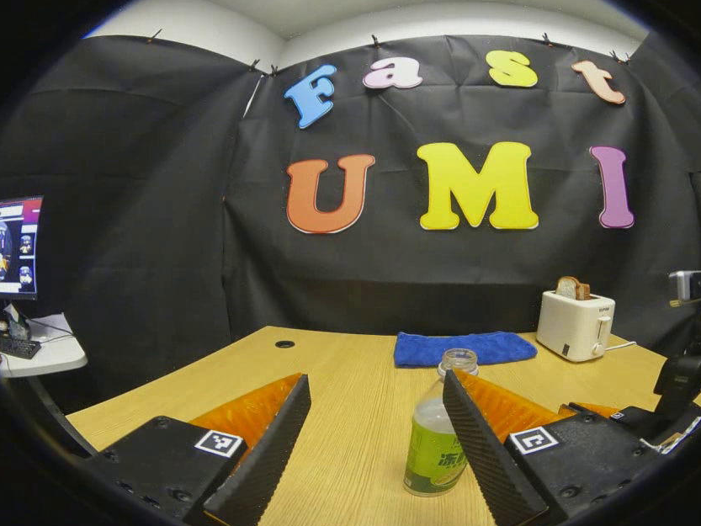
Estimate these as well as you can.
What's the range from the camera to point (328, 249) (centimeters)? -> Around 74.0 centimeters
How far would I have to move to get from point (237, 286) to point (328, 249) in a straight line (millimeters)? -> Around 332 millimeters
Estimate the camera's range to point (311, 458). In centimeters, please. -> Around 23.1 centimeters
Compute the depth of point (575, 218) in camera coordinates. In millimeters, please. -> Around 541 millimeters
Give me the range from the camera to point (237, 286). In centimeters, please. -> Around 80.5 centimeters
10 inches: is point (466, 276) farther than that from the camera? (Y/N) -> Y
